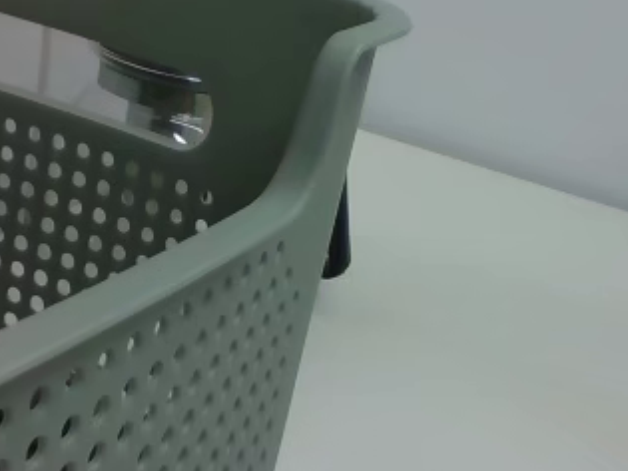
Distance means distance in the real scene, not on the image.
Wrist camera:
The distance separating the point at (x=415, y=210) and the point at (x=523, y=256) is roughly 83 mm.
The distance from the camera to the point at (x=415, y=210) is 803 mm.
The distance between the lens and the point at (x=104, y=248) is 417 mm.
From the camera's viewpoint, the closer of the point at (x=212, y=130) and the point at (x=523, y=256) is the point at (x=212, y=130).
